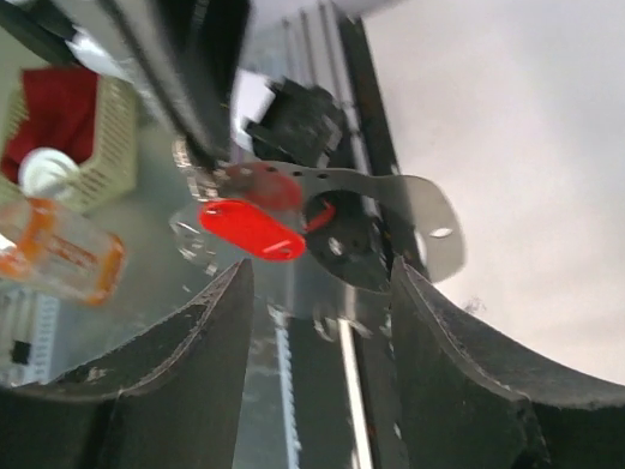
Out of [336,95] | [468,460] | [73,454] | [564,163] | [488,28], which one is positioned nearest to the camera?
[73,454]

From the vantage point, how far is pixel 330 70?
0.68m

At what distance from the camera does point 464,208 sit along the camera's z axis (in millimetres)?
518

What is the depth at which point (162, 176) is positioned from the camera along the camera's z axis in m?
0.73

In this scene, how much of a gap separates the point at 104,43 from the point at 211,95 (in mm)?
39

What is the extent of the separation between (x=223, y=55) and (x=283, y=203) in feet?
0.20

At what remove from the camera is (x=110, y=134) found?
0.74 metres

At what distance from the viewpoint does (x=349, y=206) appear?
22.30 inches

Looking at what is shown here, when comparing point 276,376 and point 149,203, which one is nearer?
point 276,376

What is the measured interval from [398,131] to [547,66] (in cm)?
17.3

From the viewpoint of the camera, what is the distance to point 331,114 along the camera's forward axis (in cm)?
48.7

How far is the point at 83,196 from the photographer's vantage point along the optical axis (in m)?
0.74

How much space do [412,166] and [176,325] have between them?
0.50m

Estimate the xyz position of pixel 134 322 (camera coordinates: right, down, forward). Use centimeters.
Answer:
(-21.7, 10.7, 64.3)

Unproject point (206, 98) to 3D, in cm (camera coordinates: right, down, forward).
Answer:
(-3.7, -4.8, 18.1)

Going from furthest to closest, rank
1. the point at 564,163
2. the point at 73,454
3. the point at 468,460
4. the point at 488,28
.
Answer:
the point at 488,28, the point at 564,163, the point at 468,460, the point at 73,454

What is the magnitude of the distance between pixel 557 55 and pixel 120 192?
594 millimetres

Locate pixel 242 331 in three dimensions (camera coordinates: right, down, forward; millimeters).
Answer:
(-17, 24, 132)

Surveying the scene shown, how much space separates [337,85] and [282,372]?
1.187ft

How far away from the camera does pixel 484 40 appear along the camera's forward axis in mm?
592

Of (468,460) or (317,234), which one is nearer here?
(468,460)

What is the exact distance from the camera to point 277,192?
195 mm

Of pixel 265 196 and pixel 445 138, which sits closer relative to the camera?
pixel 265 196
